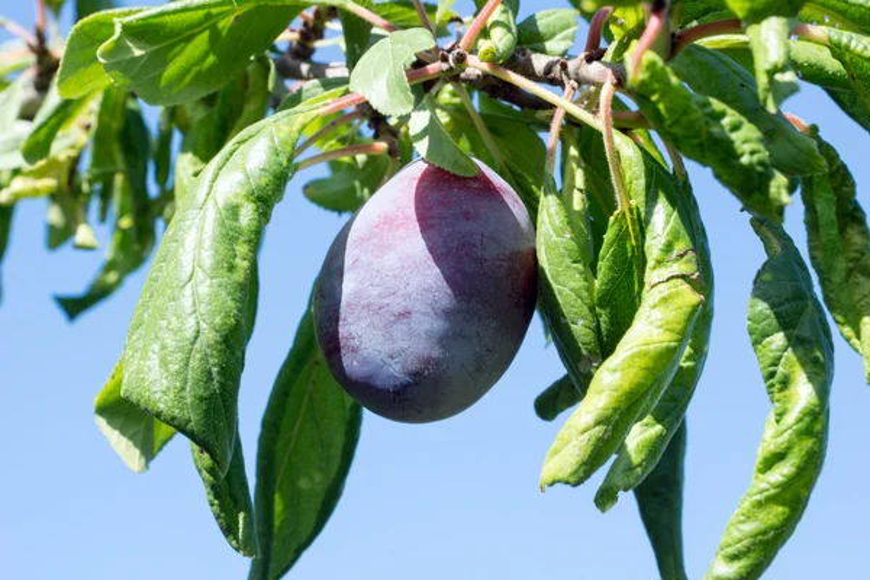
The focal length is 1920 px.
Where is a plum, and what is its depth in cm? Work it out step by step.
Location: (427, 293)
Opposite edges: (374, 412), (482, 166)
Size in pixels = √((482 - 374)² + (412 - 166)²) = 269 px
Actual size ≈ 5.0 cm
Distance = focal length · actual size / size in pixels = 1920 · 5.0 / 269 = 35.7 cm
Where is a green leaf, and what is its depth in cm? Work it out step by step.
Location: (209, 290)
Opposite edges: (168, 424), (255, 125)
Size in pixels = √((255 - 168)² + (424 - 125)²) = 311 px
Actual size ≈ 5.6 cm
Distance = focal length · actual size / size in pixels = 1920 · 5.6 / 311 = 34.6 cm
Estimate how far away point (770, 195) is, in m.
0.306
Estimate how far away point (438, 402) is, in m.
0.362
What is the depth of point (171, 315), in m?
0.345
